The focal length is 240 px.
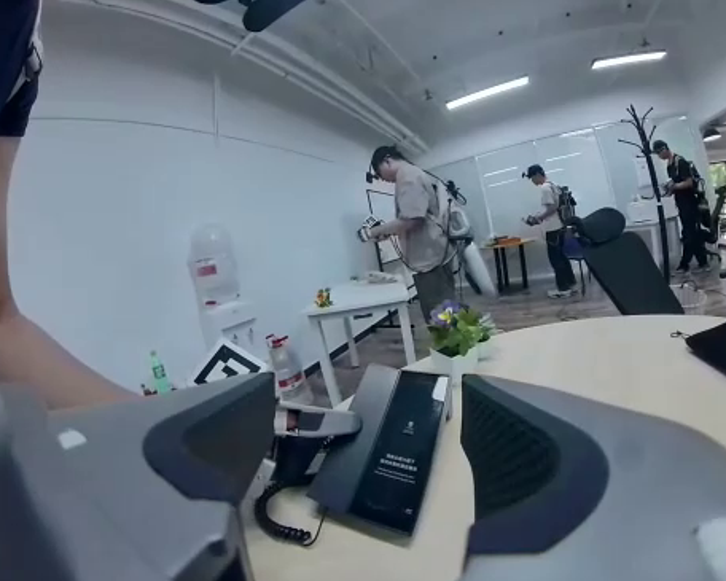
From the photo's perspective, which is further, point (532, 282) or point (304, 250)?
point (532, 282)

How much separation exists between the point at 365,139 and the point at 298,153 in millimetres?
1562

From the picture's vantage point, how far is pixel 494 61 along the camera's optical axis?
93.24 inches

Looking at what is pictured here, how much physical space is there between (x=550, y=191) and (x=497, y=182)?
154.4cm

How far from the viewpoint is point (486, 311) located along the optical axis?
2.808 metres

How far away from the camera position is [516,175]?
344.5 cm

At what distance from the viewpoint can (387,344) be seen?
2541mm

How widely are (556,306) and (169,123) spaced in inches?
158.15

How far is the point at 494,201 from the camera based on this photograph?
3.769m

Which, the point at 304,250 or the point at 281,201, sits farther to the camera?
the point at 304,250

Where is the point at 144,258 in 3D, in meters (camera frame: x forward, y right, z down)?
(1.161, -1.330, -0.156)

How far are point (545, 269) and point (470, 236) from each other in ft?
10.999

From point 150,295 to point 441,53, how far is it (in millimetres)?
4436

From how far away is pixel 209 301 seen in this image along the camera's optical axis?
52.81 inches

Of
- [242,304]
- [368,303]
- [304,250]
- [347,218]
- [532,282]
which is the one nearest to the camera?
[368,303]

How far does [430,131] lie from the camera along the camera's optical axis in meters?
4.003

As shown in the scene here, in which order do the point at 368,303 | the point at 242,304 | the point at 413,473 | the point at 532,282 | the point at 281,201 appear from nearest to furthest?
the point at 413,473, the point at 368,303, the point at 242,304, the point at 281,201, the point at 532,282

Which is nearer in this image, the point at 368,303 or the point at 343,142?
the point at 368,303

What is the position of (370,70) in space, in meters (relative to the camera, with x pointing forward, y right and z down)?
(2.254, 0.084, -2.688)

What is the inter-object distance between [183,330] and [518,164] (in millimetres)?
4964

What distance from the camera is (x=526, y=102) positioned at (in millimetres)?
2930

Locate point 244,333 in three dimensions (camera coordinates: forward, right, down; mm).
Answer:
(1412, -730, 277)

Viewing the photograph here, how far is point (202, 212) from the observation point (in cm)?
146.4
